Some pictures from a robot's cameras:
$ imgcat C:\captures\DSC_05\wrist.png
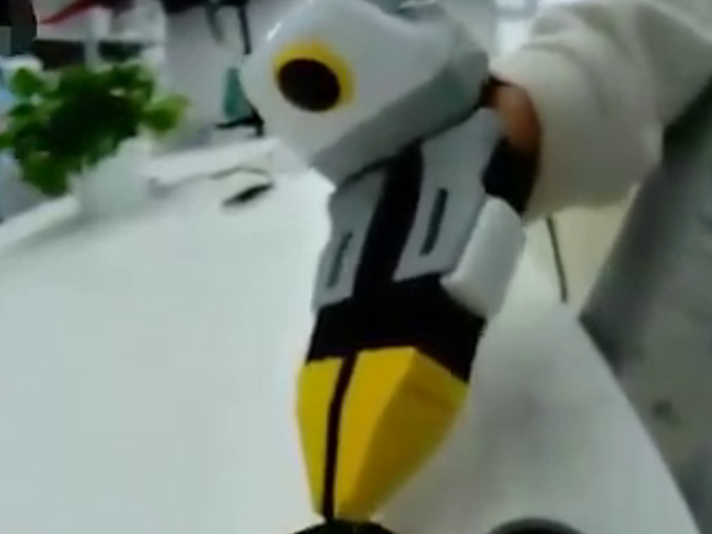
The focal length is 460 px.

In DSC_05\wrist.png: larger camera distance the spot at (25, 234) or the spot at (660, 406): The spot at (25, 234).
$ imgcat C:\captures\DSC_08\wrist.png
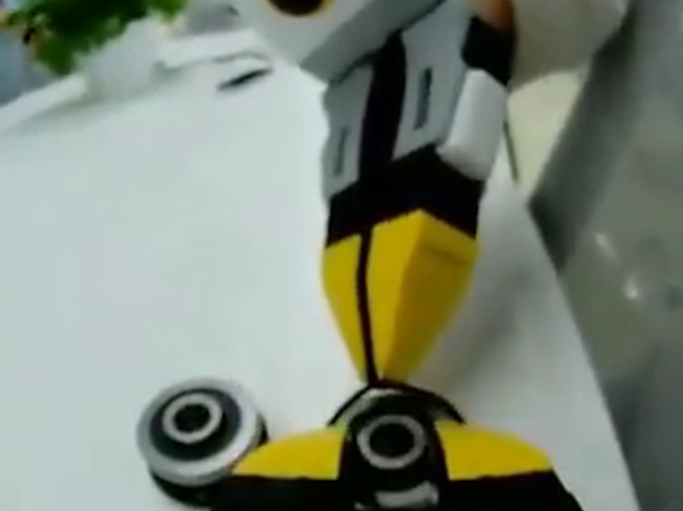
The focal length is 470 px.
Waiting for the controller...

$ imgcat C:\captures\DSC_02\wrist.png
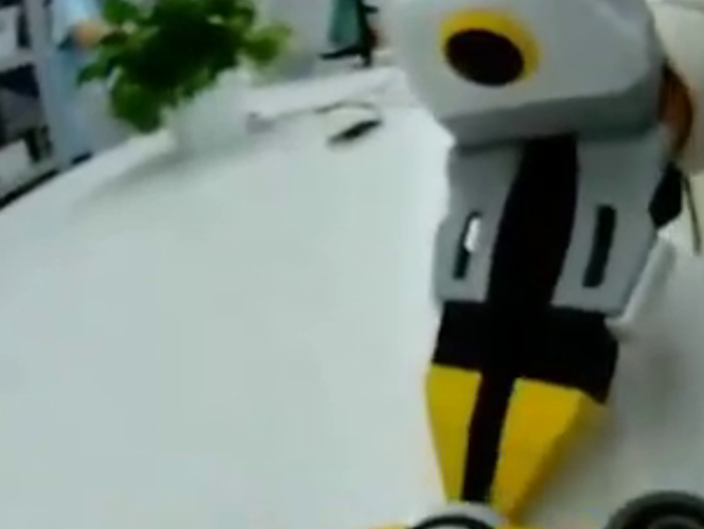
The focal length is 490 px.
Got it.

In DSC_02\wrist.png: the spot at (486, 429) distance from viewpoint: 14cm.
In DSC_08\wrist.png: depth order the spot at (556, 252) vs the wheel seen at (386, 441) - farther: The spot at (556, 252).
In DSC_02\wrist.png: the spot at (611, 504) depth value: 13cm.
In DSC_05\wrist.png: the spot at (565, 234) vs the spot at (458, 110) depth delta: 17cm.
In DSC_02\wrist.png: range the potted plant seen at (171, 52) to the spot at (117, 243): 37cm.
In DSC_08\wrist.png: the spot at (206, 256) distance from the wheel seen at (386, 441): 17cm.
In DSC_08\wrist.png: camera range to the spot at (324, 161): 19cm.
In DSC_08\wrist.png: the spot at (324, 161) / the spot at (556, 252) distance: 17cm.
